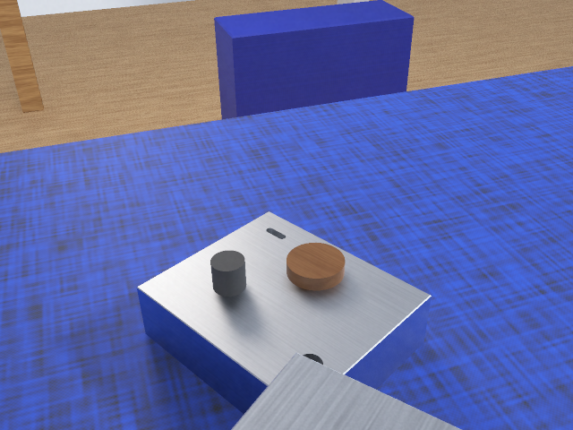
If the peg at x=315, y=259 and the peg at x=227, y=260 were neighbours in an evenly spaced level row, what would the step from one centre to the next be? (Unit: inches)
2
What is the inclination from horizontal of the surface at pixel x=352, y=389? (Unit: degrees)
0
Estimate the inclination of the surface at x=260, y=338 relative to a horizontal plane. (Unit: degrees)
0
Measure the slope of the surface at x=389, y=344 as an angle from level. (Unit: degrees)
90
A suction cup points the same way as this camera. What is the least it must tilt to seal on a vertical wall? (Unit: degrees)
33
